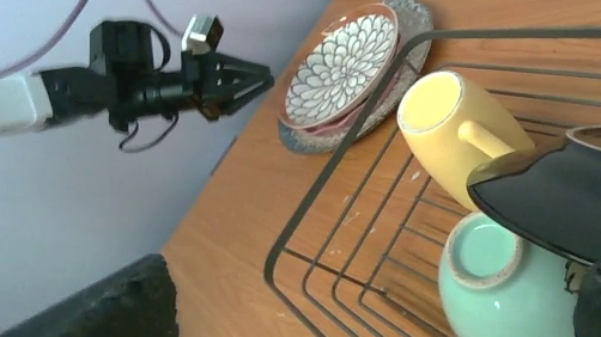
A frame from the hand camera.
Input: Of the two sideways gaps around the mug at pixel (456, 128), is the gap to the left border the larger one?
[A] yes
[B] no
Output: A
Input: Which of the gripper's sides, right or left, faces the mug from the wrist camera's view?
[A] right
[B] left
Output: A
